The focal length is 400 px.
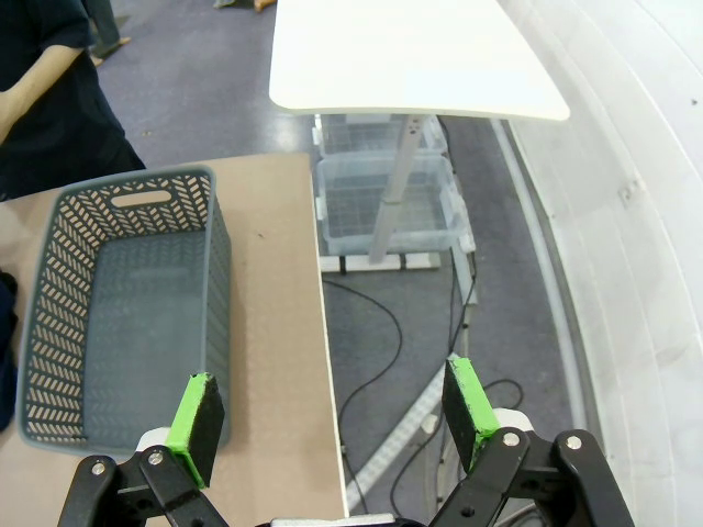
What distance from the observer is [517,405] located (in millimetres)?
1288

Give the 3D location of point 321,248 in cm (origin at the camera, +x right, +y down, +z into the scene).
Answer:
(-11.1, -9.3, 146.2)

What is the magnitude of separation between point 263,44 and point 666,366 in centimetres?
242.6

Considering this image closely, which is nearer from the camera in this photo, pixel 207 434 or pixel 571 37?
pixel 207 434

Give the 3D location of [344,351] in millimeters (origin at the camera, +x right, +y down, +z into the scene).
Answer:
(-24, 265, 1344)

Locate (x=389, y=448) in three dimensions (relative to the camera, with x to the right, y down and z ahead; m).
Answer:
(0.123, 0.568, 1.213)

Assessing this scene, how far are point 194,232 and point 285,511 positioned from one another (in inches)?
14.45

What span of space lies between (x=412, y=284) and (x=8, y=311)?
126.1cm

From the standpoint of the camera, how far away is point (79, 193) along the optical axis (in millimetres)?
402

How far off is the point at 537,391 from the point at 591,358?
0.786 feet

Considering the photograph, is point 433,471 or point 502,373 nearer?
point 433,471

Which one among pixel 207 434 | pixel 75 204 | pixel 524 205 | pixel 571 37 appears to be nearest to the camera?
pixel 207 434

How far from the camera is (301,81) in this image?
65.0 centimetres

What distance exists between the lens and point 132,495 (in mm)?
79

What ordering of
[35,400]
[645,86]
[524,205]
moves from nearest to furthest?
[35,400], [645,86], [524,205]

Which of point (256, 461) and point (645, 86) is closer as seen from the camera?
point (256, 461)

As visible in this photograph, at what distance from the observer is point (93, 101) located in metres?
0.594

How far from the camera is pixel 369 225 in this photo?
151.3 cm

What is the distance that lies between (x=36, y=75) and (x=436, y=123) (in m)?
1.545

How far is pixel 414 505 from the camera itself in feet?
3.754

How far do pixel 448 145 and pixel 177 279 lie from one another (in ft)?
5.171

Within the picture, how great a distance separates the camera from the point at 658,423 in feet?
2.917

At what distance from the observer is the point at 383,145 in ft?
5.604
